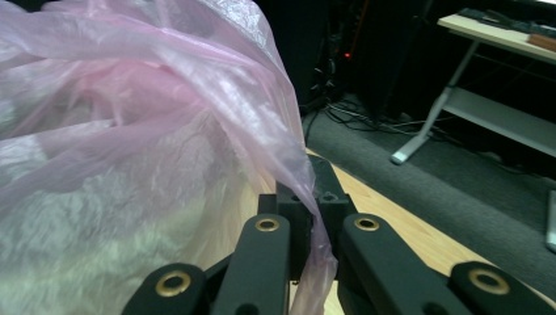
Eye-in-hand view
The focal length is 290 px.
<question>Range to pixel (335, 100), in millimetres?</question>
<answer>Maybe 2034 millimetres.</answer>
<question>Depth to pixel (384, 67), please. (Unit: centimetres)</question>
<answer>Roughly 159.2 centimetres from the viewpoint.</answer>
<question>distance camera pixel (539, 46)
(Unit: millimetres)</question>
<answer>Looks like 1016 millimetres.</answer>
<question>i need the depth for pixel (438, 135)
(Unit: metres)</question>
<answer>The depth is 1.876 metres.</answer>
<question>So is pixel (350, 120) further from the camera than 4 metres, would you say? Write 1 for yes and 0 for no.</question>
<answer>0</answer>
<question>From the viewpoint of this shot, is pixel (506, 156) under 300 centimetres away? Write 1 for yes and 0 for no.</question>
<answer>1</answer>
